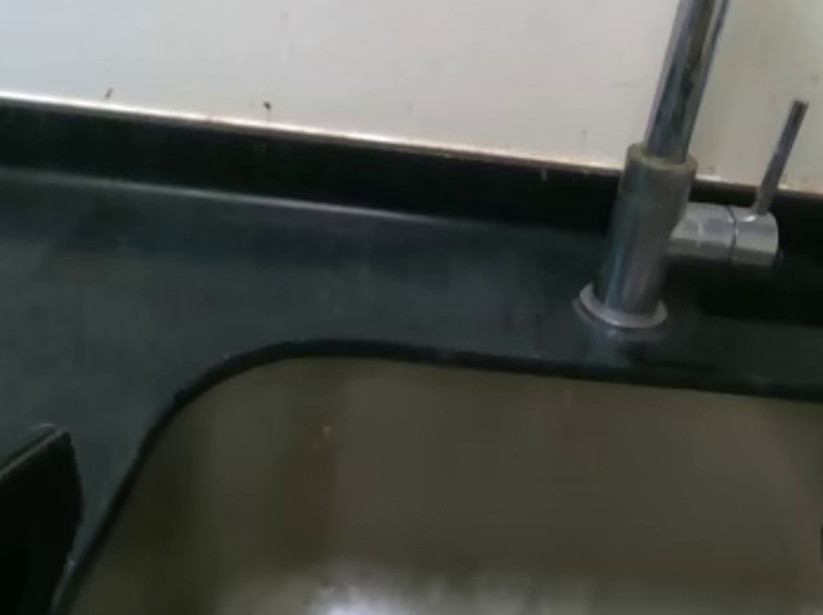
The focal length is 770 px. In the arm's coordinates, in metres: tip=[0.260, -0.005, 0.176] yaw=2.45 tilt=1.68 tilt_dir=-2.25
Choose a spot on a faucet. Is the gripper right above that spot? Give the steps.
Faucet: at (692, 90)
Where the gripper would land: below the picture
Gap right in the picture ≈ 0.107 m
Gap up in the picture ≈ 0.318 m
Picture right, in the arm's axes = (cos(yaw), sin(yaw)) = (cos(2.45), sin(2.45)) = (-0.770, 0.638)
Picture up, in the arm's axes = (-sin(yaw), cos(yaw)) = (-0.638, -0.770)
Move = gap right × picture right + gap up × picture up = 0.107 × (-0.770, 0.638) + 0.318 × (-0.638, -0.770) = (-0.285, -0.177) m
New position = tip + move = (0.260, -0.005) + (-0.285, -0.177) = (-0.025, -0.182) m
Length of the move = √((-0.285)² + (-0.177)²) = 0.335 m
Lined up (within 0.02 m)? 0.335 ≥ 0.02, so no
